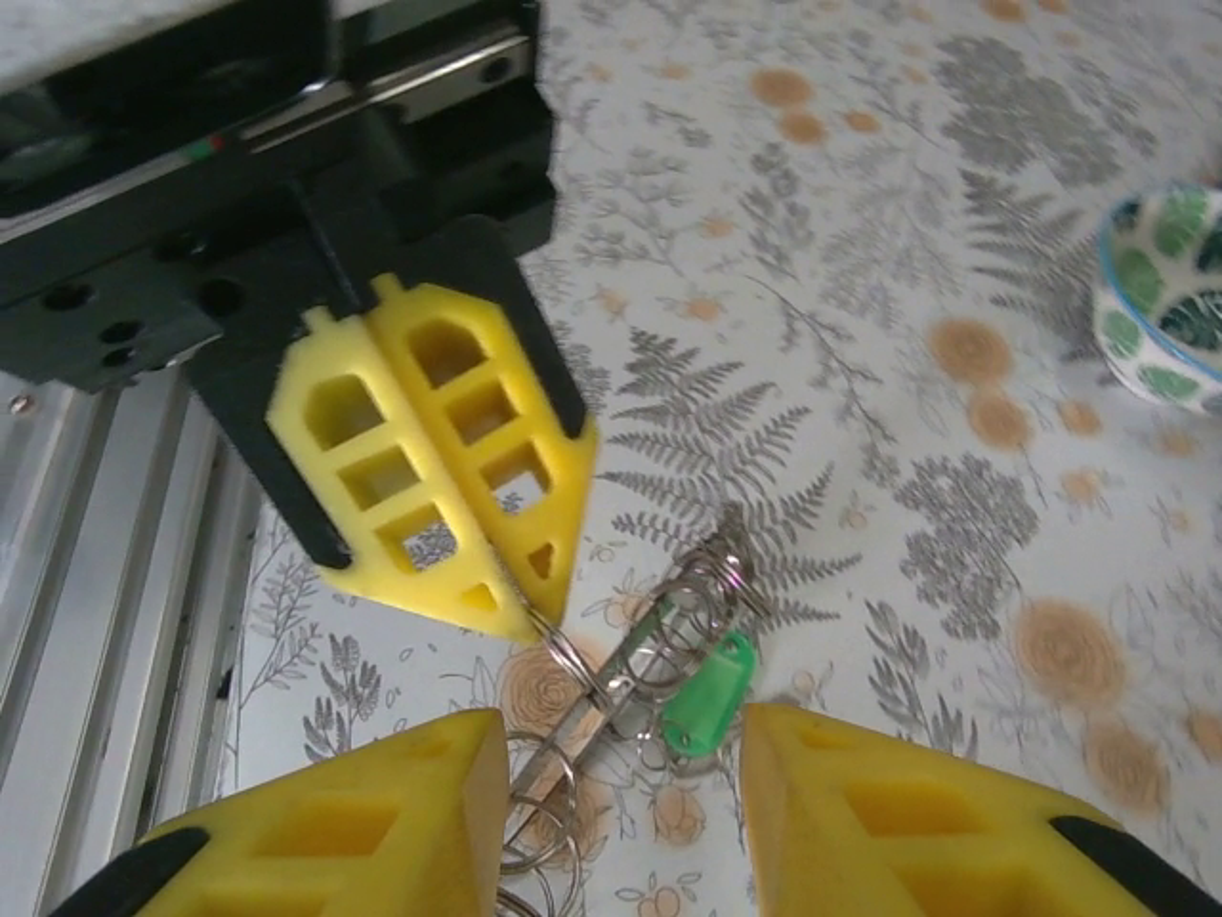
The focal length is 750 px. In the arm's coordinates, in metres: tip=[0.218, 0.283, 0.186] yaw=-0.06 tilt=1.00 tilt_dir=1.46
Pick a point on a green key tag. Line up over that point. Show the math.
Green key tag: pixel (697, 717)
Going straight down, the gripper lands at: (580, 851)
Error right in the picture ≈ 0.041 m
Error up in the picture ≈ 0.042 m
Picture right, in the arm's axes = (cos(yaw), sin(yaw)) = (cos(-0.06), sin(-0.06)) = (0.998, -0.060)
Picture up, in the arm's axes = (-sin(yaw), cos(yaw)) = (0.060, 0.998)
Move = error right · picture right + error up · picture up = 0.041 · (0.998, -0.060) + 0.042 · (0.060, 0.998) = (0.043, 0.039) m
New position = tip + move = (0.218, 0.283) + (0.043, 0.039) = (0.261, 0.322) m
Distance to move = √(0.043² + 0.039²) = 0.058 m
Already lined up (within 0.02 m)? 0.058 ≥ 0.02, so no
